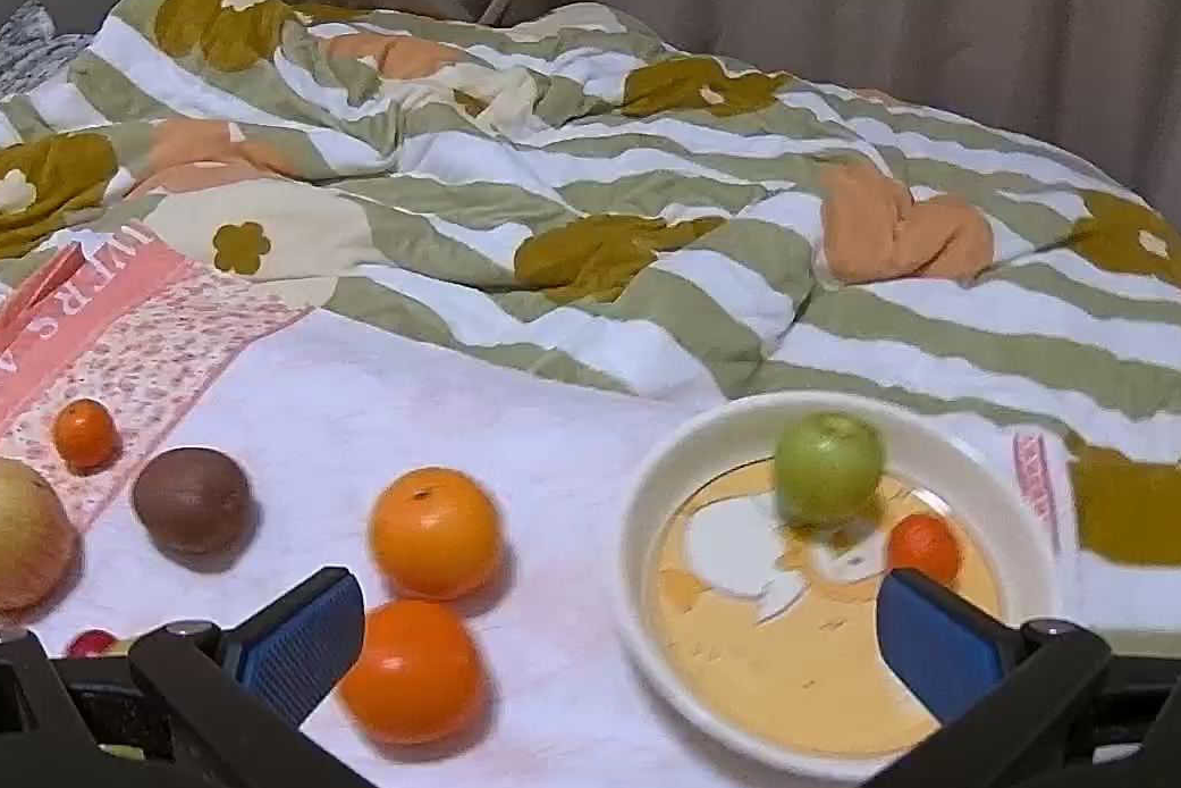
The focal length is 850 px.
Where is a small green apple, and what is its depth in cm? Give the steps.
Location: (826, 460)
Endpoints: (828, 411), (828, 524)
Span in pixels = 524 − 411 = 113 px
Actual span ≈ 5.2 cm
Depth = focal length × actual span / span in pixels = 850 × 5.2 / 113 = 39.1 cm
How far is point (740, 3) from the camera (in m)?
1.377
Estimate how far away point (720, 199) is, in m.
0.951
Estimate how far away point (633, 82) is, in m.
1.179
